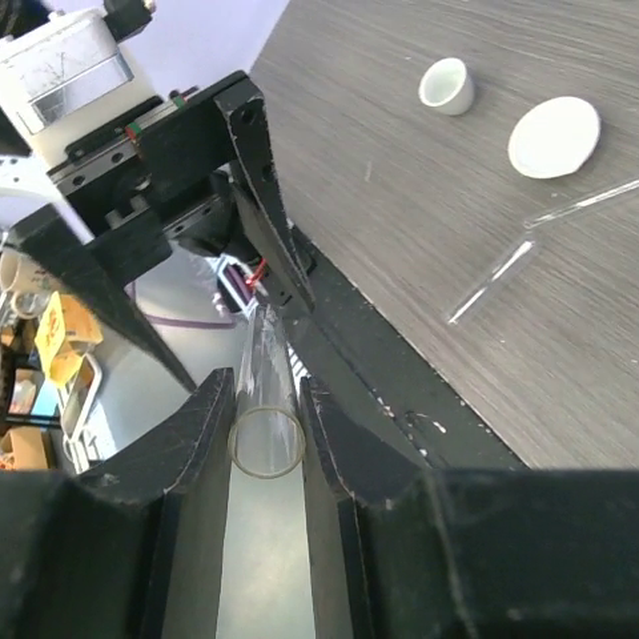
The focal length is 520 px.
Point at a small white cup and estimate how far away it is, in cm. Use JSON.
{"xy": [446, 84], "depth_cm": 48.5}
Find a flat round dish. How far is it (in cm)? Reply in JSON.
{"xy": [554, 136], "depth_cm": 41.3}
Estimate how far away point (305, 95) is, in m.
0.657
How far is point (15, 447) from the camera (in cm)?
335.4
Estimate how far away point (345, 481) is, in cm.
7.1
